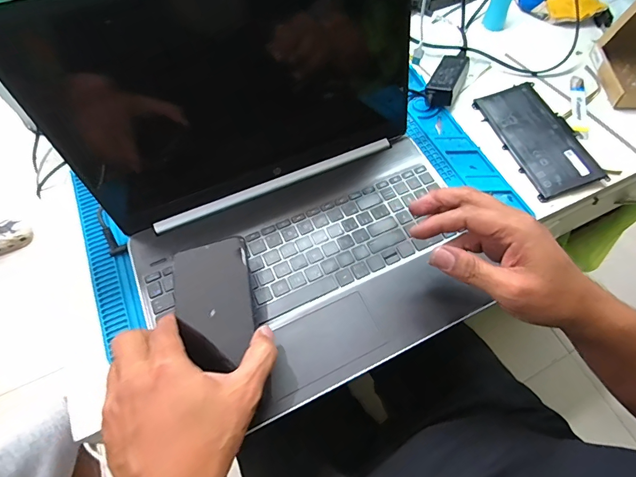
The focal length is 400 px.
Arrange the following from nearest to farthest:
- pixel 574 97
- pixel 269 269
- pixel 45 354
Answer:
pixel 269 269 → pixel 574 97 → pixel 45 354

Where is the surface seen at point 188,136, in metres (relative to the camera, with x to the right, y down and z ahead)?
(-0.186, -0.150, 0.594)

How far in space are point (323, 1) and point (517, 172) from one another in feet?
1.791

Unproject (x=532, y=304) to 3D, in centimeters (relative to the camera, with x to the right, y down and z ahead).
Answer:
(16.4, 5.0, 28.6)

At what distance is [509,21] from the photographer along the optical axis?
68.4cm

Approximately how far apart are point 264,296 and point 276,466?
22.9 centimetres

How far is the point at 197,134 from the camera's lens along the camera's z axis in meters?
0.788

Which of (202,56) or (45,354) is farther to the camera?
(45,354)

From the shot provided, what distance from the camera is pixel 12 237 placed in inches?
52.37

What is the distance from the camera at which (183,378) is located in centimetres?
29.9

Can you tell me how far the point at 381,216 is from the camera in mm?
453

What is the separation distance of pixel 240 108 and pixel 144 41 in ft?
0.651

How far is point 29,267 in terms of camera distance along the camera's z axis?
1.333 metres

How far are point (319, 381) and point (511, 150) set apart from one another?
1.251 ft

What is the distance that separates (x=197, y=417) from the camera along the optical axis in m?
0.292

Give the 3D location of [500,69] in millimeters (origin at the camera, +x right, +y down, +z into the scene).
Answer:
(287, -266, 584)

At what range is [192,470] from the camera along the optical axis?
0.918ft

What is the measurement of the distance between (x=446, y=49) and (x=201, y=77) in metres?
0.452

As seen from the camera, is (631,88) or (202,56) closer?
(631,88)

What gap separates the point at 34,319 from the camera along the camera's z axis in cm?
124.4

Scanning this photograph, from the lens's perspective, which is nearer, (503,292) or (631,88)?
(503,292)

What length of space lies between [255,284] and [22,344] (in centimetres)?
111.4

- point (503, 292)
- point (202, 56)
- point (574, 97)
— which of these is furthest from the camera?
point (202, 56)
